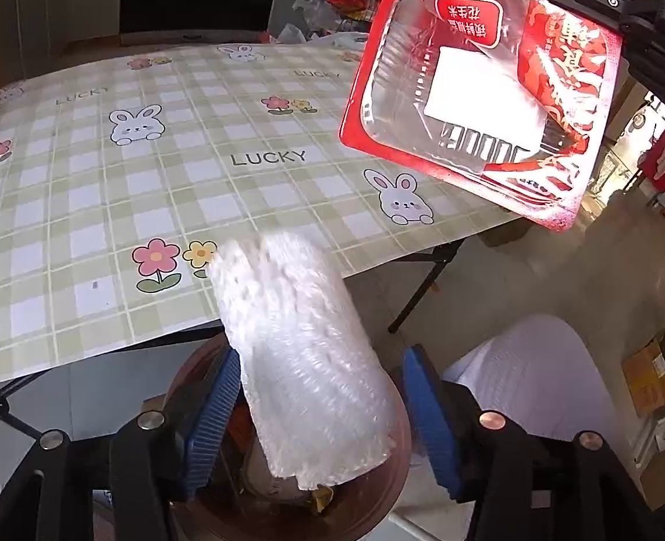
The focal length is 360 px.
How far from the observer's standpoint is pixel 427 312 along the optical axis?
38.50 inches

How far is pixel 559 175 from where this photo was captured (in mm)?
143

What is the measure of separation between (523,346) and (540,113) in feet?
1.001

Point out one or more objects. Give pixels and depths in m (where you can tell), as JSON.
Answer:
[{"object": "brown trash bin", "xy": [368, 517], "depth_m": 0.299}, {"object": "white foam net roll", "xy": [304, 366]}, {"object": "table", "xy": [89, 174], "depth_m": 0.311}]

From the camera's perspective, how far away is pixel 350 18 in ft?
4.608

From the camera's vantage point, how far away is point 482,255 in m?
1.209

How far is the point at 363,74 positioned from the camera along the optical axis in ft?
0.614

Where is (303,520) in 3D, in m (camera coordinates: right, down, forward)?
(-0.034, 0.320, 0.377)

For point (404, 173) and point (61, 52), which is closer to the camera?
point (404, 173)

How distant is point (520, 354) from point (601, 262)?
1.742 meters

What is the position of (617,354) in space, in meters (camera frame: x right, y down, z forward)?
(1.268, 0.385, 1.183)

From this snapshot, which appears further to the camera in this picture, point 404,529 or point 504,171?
point 404,529

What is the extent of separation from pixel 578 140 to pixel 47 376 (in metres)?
0.911

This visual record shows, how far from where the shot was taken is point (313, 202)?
37.0cm

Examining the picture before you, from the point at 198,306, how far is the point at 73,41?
87.89 inches

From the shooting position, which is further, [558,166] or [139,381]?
[139,381]

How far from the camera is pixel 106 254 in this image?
0.869ft

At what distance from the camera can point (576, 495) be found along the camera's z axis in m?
0.049
